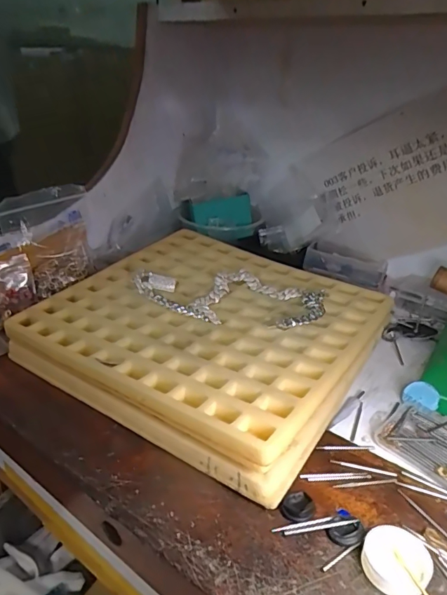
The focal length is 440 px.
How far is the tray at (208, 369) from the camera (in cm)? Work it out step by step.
Edges: (9, 318), (293, 479)
Physical size ≈ 29.7 cm
Size in the image = √((293 − 9)² + (479 − 318)²) = 326 px
Depth = focal length × physical size / size in the image = 440 × 29.7 / 326 = 40.1 cm
